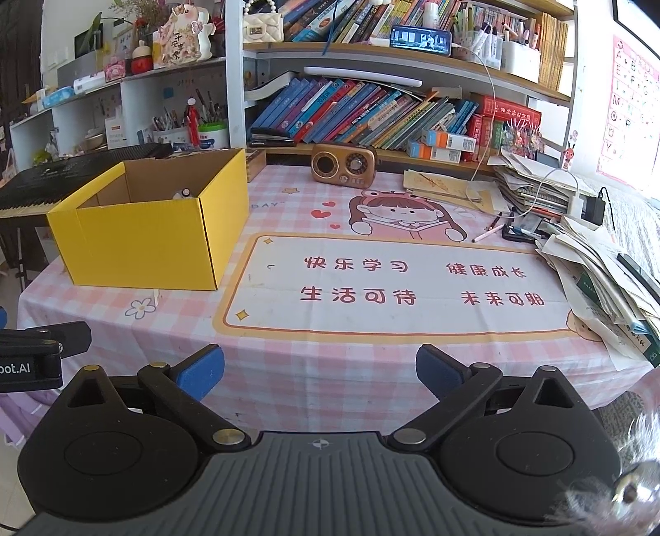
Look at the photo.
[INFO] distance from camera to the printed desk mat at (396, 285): 37.7 centimeters
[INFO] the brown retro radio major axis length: 14.1 centimeters
